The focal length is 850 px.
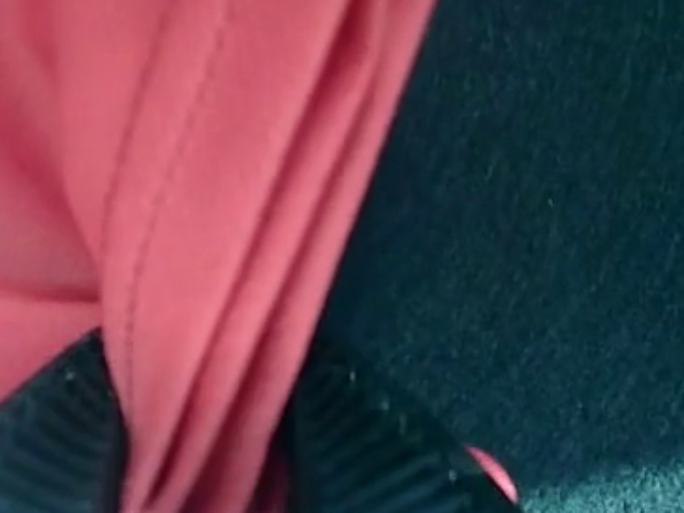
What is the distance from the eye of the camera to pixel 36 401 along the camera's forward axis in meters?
0.104

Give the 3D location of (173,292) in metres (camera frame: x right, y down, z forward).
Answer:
(-0.021, 0.005, 0.107)

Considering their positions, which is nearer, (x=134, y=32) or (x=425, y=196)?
(x=134, y=32)

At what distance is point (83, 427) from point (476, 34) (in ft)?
0.295

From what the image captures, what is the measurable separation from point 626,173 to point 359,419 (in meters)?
0.078

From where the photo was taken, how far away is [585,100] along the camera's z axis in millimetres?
152

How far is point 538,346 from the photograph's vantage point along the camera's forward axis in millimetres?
153

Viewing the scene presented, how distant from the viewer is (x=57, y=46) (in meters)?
0.109

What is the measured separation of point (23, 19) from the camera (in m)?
0.109

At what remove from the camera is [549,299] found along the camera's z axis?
153 mm

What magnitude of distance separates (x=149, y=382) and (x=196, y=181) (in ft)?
0.086

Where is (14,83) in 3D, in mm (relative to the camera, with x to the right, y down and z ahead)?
(-44, -23, 111)

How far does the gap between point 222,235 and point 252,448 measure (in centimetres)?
2.8

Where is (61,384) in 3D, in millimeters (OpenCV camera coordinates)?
(-36, 16, 107)

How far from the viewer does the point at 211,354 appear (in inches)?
4.26

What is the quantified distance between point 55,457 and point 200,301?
0.025 meters

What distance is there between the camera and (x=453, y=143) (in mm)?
145

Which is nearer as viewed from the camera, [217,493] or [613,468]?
[217,493]

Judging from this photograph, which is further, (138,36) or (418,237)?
(418,237)

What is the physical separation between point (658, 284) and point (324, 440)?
8.4 cm

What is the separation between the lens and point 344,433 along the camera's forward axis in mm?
103
